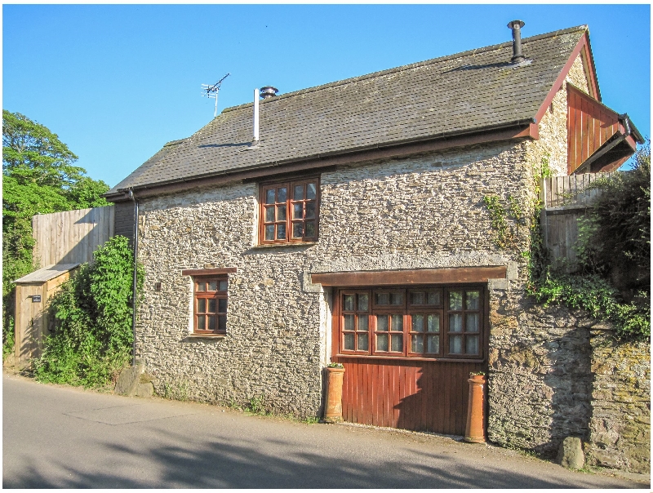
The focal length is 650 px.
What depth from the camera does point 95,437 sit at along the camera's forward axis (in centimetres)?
962

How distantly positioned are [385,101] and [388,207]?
2921mm

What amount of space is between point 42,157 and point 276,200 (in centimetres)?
2258

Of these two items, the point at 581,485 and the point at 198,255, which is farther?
the point at 198,255

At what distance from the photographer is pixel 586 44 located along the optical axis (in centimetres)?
1278

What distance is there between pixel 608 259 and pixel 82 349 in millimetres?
11245

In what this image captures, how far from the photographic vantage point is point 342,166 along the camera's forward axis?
11586 millimetres

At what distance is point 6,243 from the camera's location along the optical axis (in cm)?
1886

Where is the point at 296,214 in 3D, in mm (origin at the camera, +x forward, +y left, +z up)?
(12219, 562, 608)

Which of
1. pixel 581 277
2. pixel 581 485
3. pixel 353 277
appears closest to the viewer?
pixel 581 485

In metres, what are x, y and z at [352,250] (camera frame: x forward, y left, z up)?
(11.22, -0.45, -0.08)

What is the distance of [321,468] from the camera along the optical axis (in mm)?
8016

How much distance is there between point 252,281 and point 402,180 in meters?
3.59

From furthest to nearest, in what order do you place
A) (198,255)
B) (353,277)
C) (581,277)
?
1. (198,255)
2. (353,277)
3. (581,277)

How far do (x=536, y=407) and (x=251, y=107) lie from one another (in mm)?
10262

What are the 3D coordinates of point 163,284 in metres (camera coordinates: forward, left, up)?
(13.92, 3.50, -0.82)

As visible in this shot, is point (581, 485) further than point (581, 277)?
No

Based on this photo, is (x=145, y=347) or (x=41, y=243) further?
(x=41, y=243)

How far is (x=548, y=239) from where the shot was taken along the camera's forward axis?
9.73 metres

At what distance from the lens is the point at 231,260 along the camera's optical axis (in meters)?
12.8

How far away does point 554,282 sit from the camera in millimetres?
9117

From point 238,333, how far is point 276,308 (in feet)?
3.44

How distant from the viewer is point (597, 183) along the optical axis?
9242 millimetres
